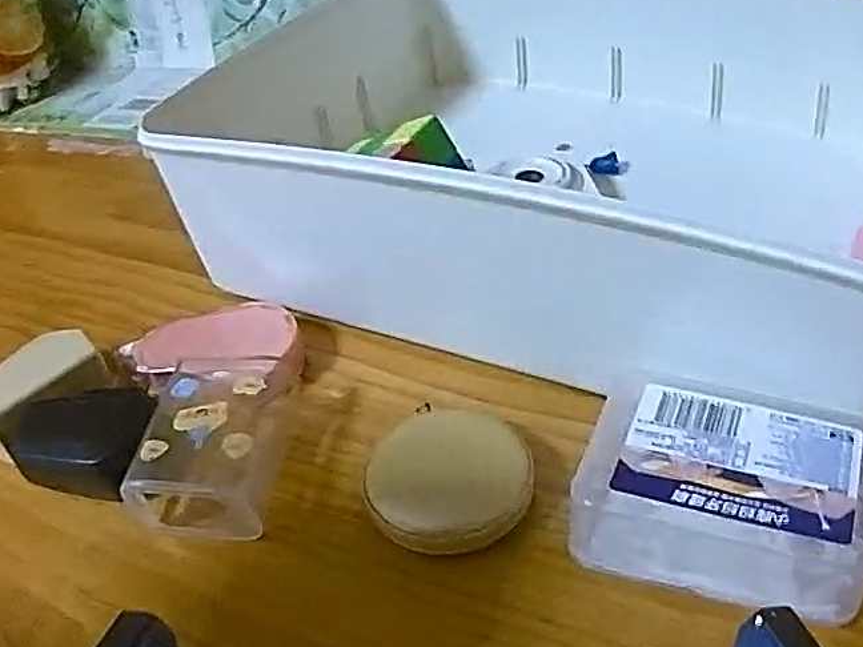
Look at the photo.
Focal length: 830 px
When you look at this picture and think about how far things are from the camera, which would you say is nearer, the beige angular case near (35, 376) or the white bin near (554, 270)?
the white bin
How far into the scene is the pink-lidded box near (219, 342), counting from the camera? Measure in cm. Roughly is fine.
31 centimetres
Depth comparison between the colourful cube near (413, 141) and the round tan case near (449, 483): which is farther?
the colourful cube
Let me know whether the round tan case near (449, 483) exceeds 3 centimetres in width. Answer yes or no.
yes
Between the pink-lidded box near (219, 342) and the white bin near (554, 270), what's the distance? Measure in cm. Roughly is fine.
14 centimetres
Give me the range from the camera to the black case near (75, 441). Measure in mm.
273 millimetres
